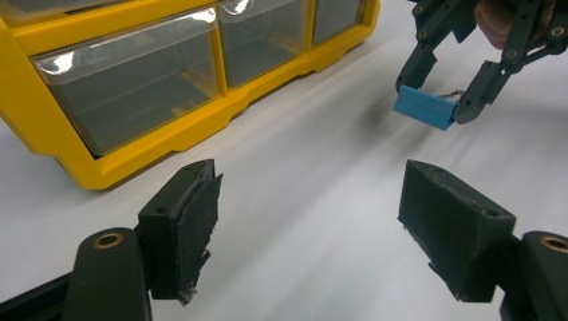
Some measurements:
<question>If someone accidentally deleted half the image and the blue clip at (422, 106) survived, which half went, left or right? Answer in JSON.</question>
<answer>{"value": "left"}</answer>
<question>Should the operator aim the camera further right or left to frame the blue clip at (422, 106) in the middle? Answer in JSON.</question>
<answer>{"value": "right"}</answer>
